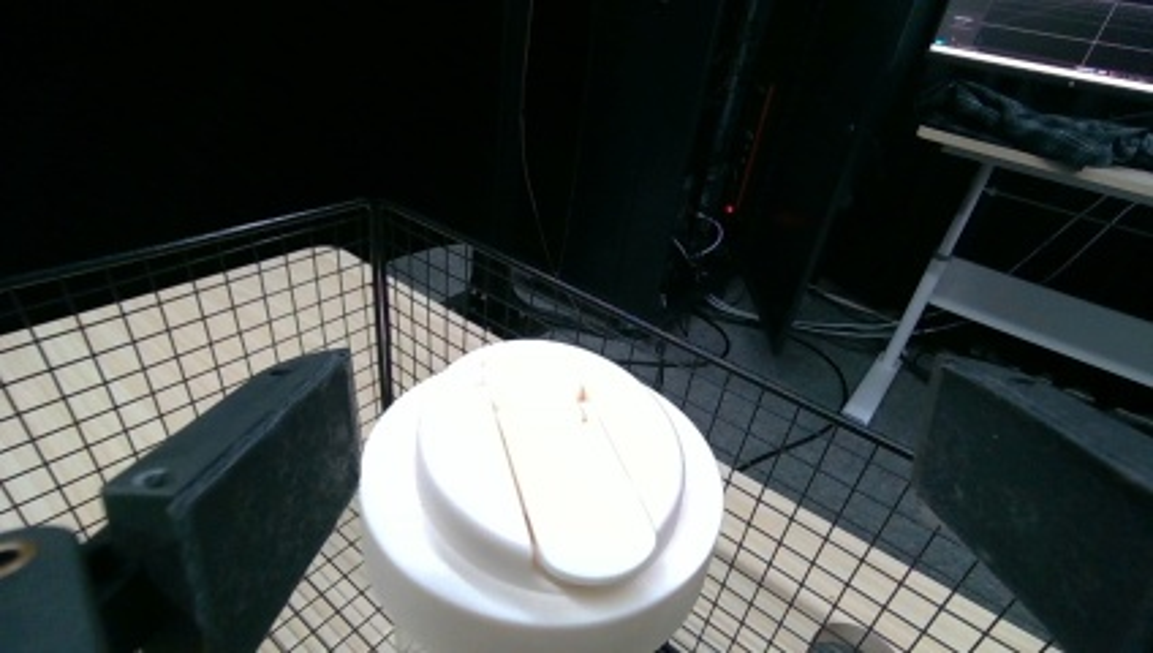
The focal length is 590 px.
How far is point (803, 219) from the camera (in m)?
1.524
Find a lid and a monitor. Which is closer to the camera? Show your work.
Lid: at (550, 466), depth ≈ 12.6 cm
Monitor: at (1070, 39), depth ≈ 129.4 cm
Comparison: 12.6 < 129.4
Closer: lid
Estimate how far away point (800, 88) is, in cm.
165.0
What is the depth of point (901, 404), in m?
1.652
